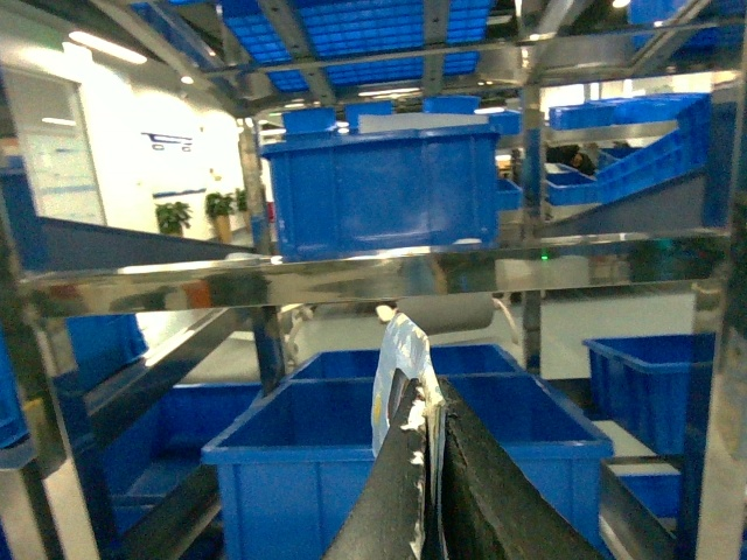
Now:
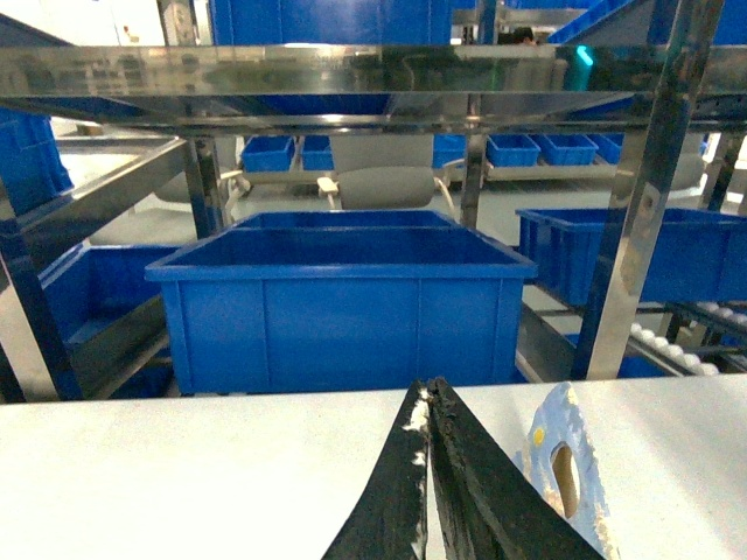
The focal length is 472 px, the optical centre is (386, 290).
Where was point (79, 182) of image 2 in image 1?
[154, 342]
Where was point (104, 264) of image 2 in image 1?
[174, 402]
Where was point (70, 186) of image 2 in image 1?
[145, 349]
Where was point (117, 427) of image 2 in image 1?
out of view
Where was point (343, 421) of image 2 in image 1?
out of view
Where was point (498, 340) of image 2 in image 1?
[578, 526]
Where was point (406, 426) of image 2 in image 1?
on the gripper
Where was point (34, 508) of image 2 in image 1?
out of view
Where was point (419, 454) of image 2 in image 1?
on the gripper
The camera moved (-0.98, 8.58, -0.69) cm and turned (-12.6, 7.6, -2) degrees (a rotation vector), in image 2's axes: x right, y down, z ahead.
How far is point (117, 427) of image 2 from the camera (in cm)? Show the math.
Same point in image 1: out of view, so can't triangulate
Depth by eye ~ 48.7 cm
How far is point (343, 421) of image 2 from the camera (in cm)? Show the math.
Same point in image 1: out of view, so can't triangulate
Depth by eye ~ 49.7 cm
